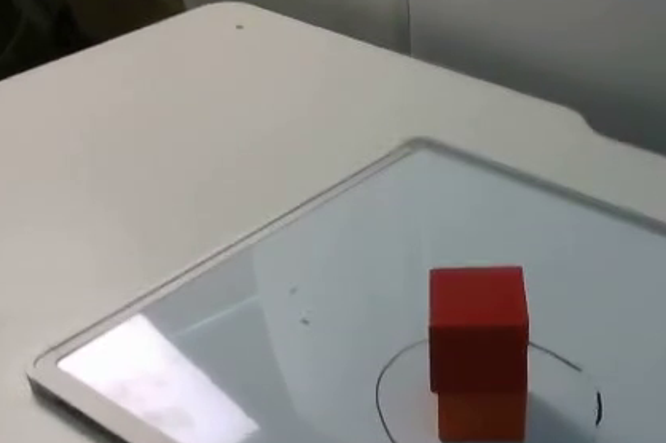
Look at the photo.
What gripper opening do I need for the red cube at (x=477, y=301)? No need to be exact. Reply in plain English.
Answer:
5 cm
